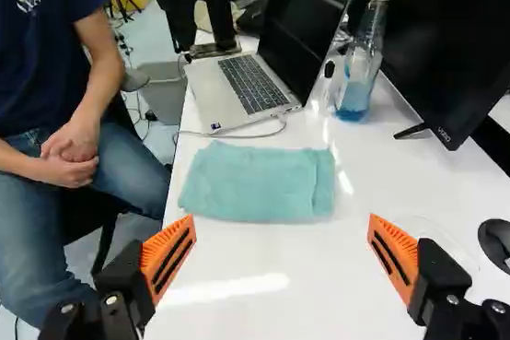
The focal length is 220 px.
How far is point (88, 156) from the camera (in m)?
0.579
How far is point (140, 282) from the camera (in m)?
0.113
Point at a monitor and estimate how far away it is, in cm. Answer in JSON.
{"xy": [471, 23], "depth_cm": 30.1}
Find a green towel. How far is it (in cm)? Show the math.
Location: (258, 183)
Edge pixels: (185, 178), (335, 188)
Apparent size = sqrt((335 - 185)**2 + (188 - 178)**2) = 150 px
Actual size ~ 24.3 cm
Depth = focal length * actual size / apparent size = 220 * 24.3 / 150 = 35.6 cm
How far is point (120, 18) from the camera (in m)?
3.011
